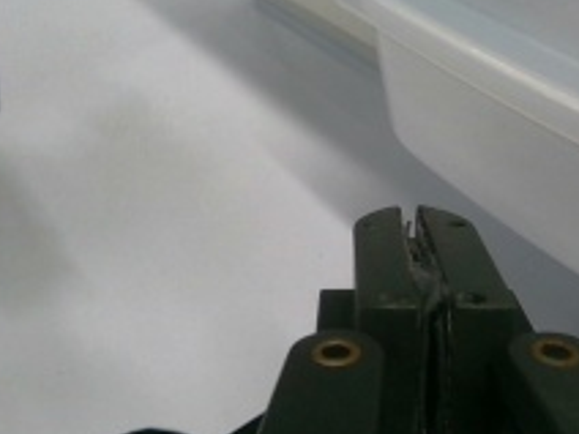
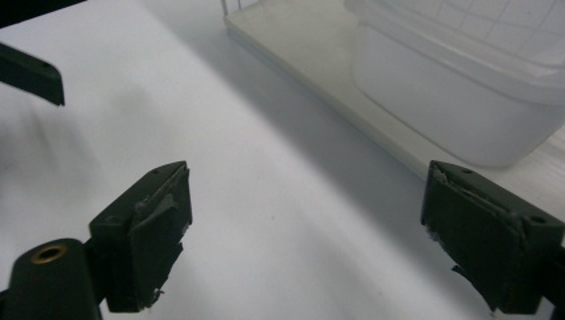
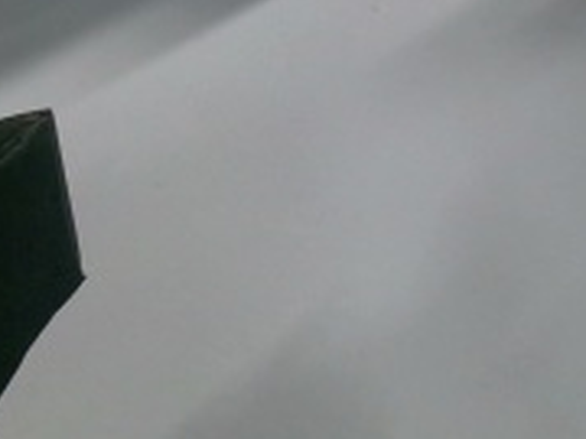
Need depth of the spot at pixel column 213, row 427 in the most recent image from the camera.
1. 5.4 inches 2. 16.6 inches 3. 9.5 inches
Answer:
1
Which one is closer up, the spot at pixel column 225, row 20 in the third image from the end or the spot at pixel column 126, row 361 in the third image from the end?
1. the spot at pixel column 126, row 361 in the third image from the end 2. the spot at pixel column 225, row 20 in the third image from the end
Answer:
1
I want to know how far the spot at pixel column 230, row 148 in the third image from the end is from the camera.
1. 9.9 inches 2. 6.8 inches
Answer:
1
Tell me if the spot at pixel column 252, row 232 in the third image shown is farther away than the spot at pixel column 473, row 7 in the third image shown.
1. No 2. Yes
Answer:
1
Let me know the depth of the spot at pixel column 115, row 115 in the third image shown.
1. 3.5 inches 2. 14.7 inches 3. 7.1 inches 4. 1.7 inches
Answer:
3
